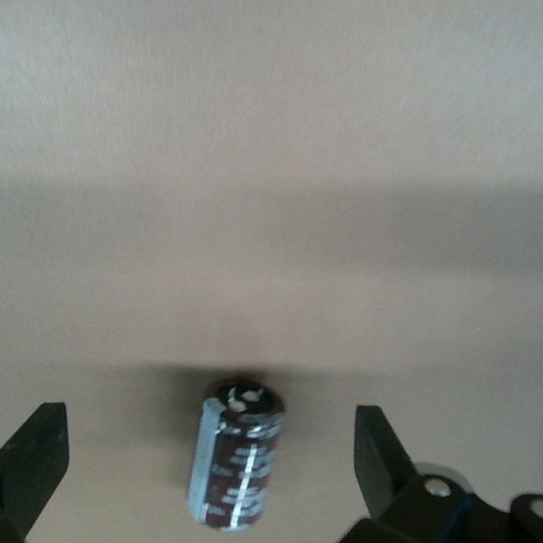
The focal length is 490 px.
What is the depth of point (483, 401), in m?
0.187
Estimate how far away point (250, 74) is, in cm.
16.7
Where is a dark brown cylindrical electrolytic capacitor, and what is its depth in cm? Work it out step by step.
Location: (244, 414)
Opposite edges: (197, 447), (273, 464)
Span in pixels = sqrt((273 - 197)^2 + (464 - 447)^2) = 78 px
Actual span ≈ 2.8 cm
Depth = focal length * actual span / span in pixels = 490 * 2.8 / 78 = 17.6 cm
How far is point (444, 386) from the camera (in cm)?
18.7
